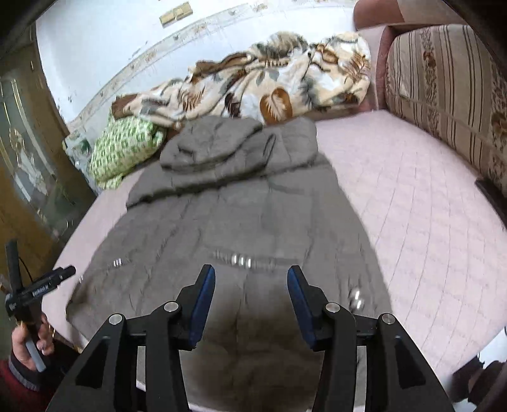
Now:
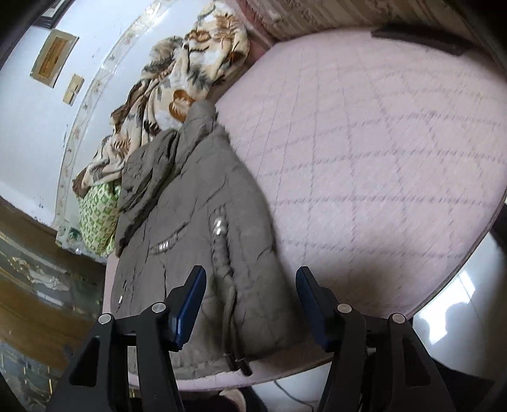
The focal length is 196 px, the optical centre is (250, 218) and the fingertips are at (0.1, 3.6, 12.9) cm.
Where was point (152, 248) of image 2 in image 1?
[211, 249]
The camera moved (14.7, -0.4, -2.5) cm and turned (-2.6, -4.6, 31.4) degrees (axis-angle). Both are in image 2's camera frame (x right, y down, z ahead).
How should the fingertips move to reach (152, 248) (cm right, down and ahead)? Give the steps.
In image 1: (211, 249)
Lens distortion: too large to triangulate
Depth by eye ≈ 27.8 cm
Right of the camera ≈ -15.4 cm
Down from the camera ≈ 4.8 cm
Offset = (right, down, depth) − fingertips = (-15.4, 4.8, 27.8) − (0.1, 3.6, 12.9) = (-15.5, 1.2, 14.9) cm
Would closing now pinch that exact spot? no
